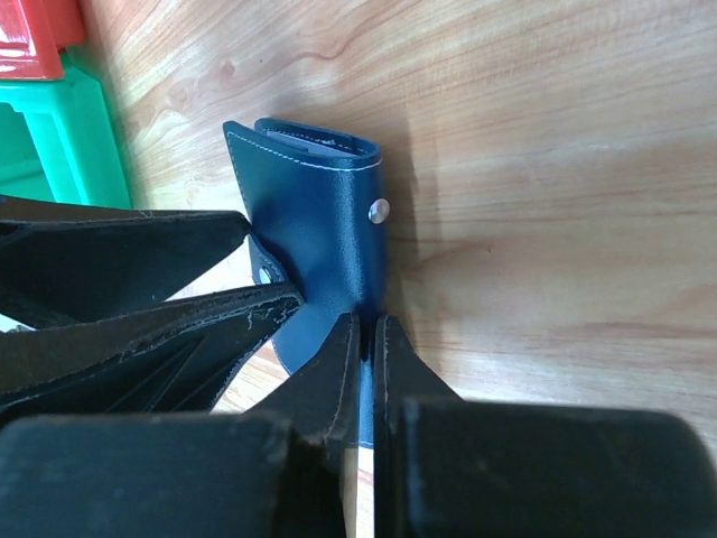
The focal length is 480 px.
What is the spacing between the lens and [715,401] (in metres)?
0.101

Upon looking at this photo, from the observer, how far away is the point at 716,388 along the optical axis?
0.100 m

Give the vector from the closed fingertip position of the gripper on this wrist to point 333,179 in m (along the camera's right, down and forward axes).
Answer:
(-0.003, -0.040, -0.024)

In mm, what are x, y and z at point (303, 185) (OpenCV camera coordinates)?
(-16, -24, 138)

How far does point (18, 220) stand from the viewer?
133 mm

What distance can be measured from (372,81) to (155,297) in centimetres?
11.0

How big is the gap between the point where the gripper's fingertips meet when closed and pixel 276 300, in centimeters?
2.4

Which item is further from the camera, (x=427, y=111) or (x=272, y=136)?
(x=272, y=136)

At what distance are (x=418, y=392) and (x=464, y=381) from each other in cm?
7.9

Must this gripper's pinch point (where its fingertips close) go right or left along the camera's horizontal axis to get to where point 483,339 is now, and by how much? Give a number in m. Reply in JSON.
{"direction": "right", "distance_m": 0.041}

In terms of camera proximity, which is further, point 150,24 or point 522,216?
point 150,24

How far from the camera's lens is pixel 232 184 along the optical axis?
0.710 feet

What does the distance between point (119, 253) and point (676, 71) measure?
0.155 metres

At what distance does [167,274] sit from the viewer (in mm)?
173

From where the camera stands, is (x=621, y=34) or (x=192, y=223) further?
(x=192, y=223)

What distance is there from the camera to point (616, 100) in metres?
0.092

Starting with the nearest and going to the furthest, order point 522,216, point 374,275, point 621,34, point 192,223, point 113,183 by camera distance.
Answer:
point 621,34 < point 522,216 < point 374,275 < point 192,223 < point 113,183

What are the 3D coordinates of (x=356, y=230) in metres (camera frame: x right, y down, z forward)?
(0.000, -0.011, 0.131)

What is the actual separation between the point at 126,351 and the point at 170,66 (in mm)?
148

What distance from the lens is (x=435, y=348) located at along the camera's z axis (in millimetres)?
161

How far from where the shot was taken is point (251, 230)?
0.602ft

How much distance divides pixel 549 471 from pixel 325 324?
0.134m

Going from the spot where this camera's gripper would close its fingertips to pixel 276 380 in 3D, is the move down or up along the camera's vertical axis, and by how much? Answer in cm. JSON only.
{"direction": "down", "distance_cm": 4.6}

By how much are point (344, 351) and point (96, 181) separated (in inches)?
9.76

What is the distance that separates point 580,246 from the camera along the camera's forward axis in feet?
0.359

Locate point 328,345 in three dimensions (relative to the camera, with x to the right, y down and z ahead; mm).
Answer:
(-7, 18, 112)

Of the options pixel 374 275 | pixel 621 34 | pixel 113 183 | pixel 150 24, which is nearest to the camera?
pixel 621 34
